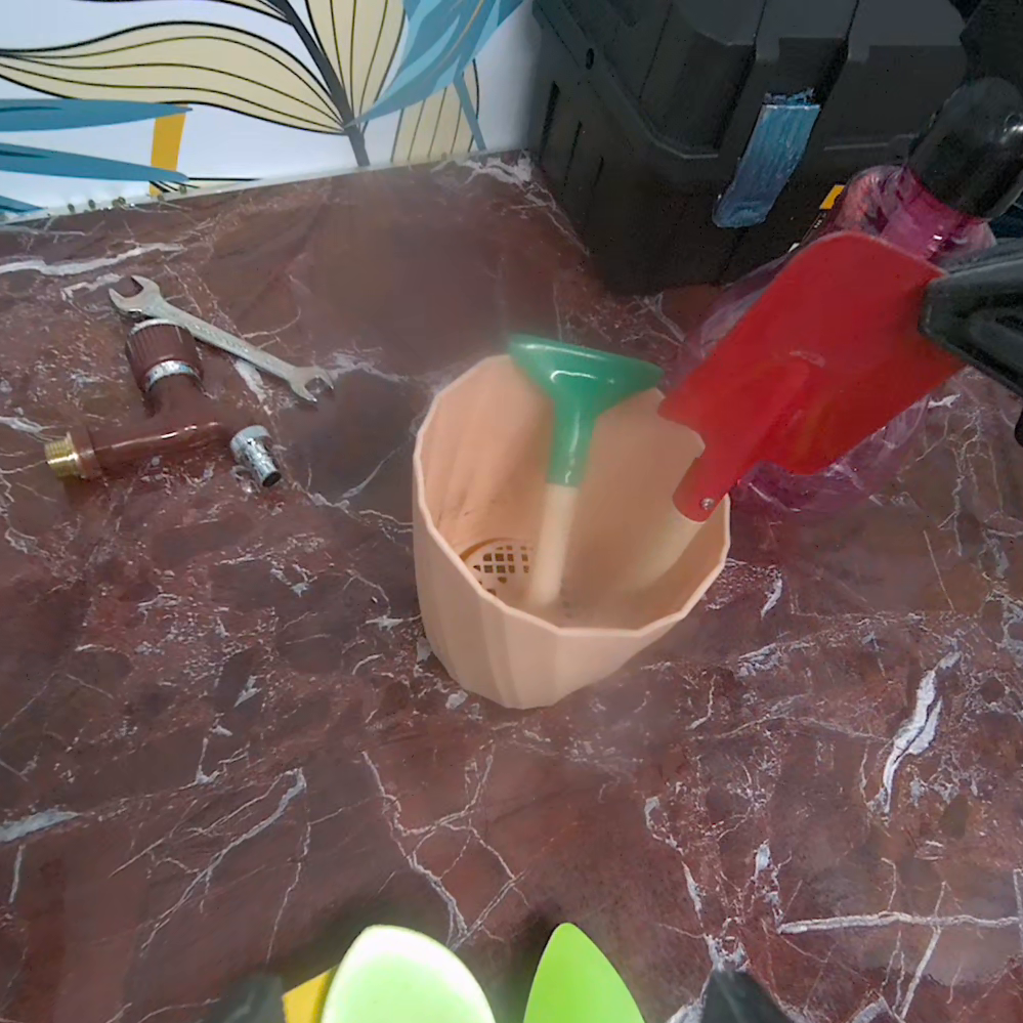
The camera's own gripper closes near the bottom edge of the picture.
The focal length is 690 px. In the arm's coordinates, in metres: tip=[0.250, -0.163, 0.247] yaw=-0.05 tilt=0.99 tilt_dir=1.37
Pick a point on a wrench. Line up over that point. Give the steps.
Wrench: at (310, 381)
Going straight down, the gripper lands at: (373, 1013)
Offset right in the image ≈ -0.065 m
Offset up in the image ≈ 0.330 m
Image right, in the arm's axes = (cos(yaw), sin(yaw)) = (cos(-0.05), sin(-0.05)) = (0.999, -0.050)
Image up, in the arm's axes = (-sin(yaw), cos(yaw)) = (0.050, 0.999)
Move = offset right * image right + offset up * image up = -0.065 * (0.999, -0.050) + 0.330 * (0.050, 0.999) = (-0.048, 0.333) m
Target = tip + move = (0.250, -0.163) + (-0.048, 0.333) = (0.202, 0.170) m
Length of the move = sqrt((-0.048)^2 + 0.333^2) = 0.336 m
Lined up already (within 0.02 m)? 0.336 >= 0.02, so no
